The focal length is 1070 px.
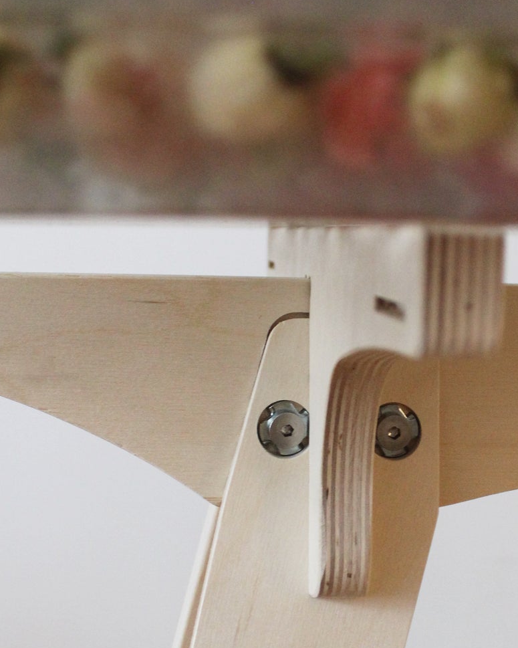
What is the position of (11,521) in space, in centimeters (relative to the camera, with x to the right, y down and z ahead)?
(-29, 23, 126)

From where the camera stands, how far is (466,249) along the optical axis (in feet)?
1.06

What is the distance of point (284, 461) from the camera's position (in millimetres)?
471

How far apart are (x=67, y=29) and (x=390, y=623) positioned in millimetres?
308

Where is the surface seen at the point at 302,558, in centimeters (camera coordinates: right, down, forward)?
(2, 10, 46)

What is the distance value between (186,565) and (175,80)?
107 centimetres

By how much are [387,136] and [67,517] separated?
107 centimetres

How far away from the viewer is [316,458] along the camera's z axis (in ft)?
1.48

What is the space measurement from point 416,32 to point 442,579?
1.12 meters

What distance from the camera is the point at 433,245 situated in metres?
0.32

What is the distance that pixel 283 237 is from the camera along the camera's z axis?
2.01 feet

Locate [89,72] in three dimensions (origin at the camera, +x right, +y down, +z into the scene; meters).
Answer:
(-0.04, -0.06, 0.26)

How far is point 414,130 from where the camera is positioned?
255 millimetres

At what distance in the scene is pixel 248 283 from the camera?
0.47 meters

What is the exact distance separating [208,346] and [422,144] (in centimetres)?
23

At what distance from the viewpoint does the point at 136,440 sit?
48 cm

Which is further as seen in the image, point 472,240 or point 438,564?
point 438,564

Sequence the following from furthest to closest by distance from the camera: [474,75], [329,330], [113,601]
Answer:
[113,601]
[329,330]
[474,75]

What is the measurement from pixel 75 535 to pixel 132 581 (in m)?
0.09

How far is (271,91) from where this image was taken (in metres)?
0.25

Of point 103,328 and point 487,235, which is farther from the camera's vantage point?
point 103,328

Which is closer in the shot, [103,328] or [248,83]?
[248,83]

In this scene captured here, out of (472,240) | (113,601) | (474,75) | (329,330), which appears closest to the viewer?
(474,75)
